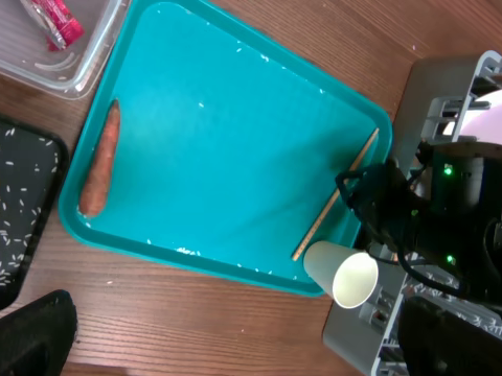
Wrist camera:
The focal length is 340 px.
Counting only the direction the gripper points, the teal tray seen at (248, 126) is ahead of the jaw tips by 14.1 in.
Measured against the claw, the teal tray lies right.
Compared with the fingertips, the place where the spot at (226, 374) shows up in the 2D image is lower.
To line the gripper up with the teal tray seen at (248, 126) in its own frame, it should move 0.5 in right and 1.9 in down.
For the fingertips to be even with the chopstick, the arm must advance 13.5 in.
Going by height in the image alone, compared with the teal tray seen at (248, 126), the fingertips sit lower.
